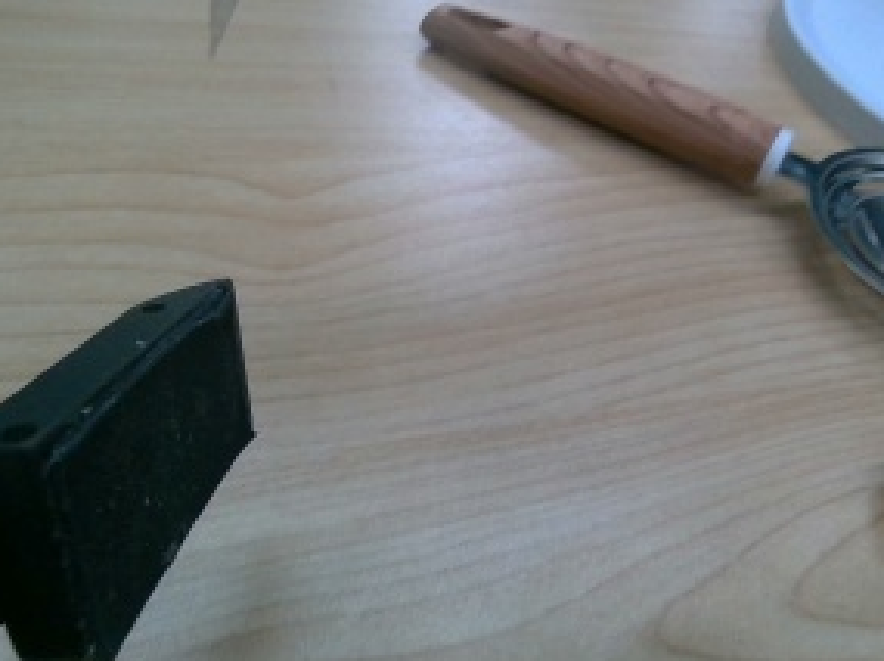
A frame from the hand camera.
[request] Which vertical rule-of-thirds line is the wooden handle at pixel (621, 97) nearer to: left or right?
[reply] right
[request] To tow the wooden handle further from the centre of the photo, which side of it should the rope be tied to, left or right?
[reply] right
